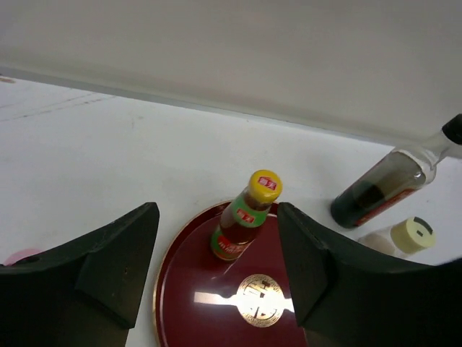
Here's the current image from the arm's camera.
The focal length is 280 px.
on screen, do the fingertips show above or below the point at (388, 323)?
The fingertips appear above the point at (388, 323) in the photo.
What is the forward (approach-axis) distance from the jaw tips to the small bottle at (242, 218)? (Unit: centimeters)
In the pointing direction, the distance still to close between the jaws and the small bottle at (242, 218) is 7.8 cm.
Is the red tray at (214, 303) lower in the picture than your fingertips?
Yes.
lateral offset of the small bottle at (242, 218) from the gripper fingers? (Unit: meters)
The left/right displacement of the small bottle at (242, 218) relative to the tool tip is 0.023 m right.
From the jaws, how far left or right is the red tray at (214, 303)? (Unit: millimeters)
For the fingers to line up with the red tray at (214, 303), the hand should shift 11 mm left.
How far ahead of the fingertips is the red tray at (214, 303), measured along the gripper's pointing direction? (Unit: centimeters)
Ignoring sideways offset, the red tray at (214, 303) is ahead of the fingertips along the tool axis by 3.0 cm.
